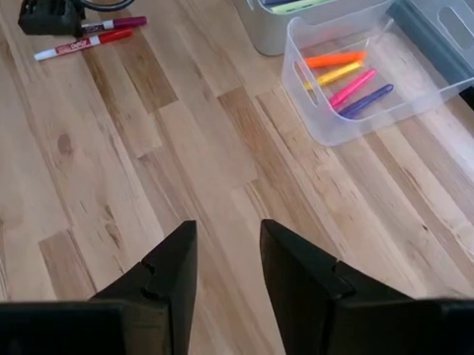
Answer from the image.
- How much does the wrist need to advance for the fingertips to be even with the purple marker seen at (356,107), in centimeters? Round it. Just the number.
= 30
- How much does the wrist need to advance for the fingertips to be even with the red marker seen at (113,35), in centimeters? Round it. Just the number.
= 38
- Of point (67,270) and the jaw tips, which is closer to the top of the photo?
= the jaw tips
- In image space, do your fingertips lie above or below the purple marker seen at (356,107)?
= below
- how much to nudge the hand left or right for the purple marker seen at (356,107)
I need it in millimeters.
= right: 178
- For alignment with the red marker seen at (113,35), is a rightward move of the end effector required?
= no
